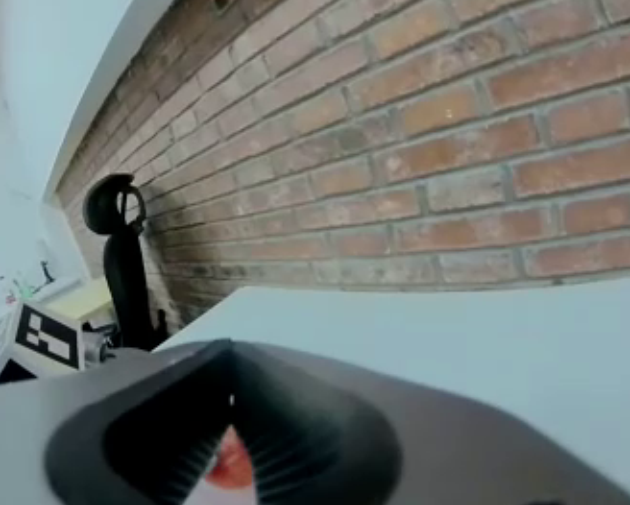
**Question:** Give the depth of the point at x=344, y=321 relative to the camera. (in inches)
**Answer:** 19.7 inches

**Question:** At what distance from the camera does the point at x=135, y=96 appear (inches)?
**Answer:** 25.8 inches

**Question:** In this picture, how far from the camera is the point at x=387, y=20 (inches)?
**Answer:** 12.6 inches

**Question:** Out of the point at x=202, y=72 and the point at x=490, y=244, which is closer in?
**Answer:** The point at x=490, y=244

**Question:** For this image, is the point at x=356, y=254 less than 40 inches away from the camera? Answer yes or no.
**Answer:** Yes

